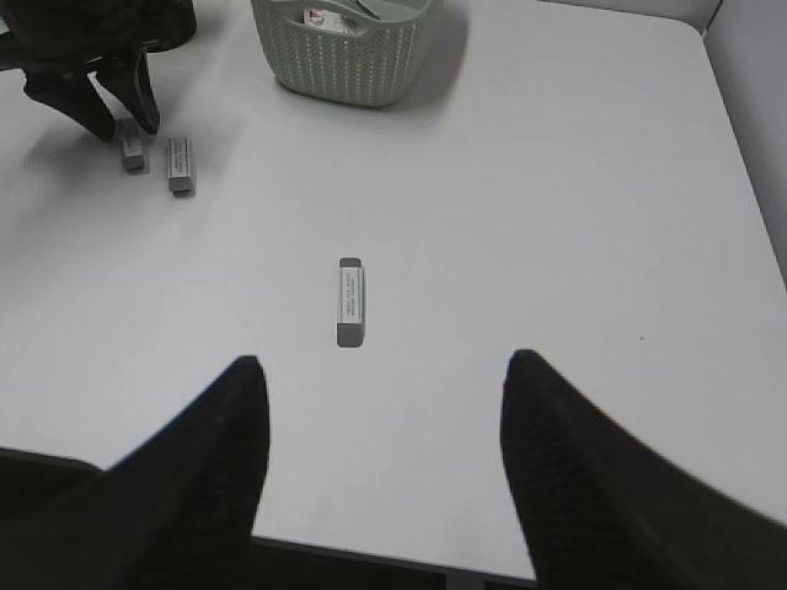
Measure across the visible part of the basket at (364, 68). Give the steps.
Actual size ≈ 13.4 cm
Edges: (264, 53), (426, 53)
Size in the image = 426 - 264 = 162 px
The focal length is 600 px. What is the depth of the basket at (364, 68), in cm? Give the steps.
Depth = focal length · actual size / size in the image = 600 · 13.4 / 162 = 49.6 cm
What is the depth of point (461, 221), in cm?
45.3
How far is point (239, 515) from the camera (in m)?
0.099
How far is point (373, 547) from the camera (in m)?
0.313
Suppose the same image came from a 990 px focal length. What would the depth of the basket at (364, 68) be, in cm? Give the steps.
Depth = focal length · actual size / size in the image = 990 · 13.4 / 162 = 81.9 cm
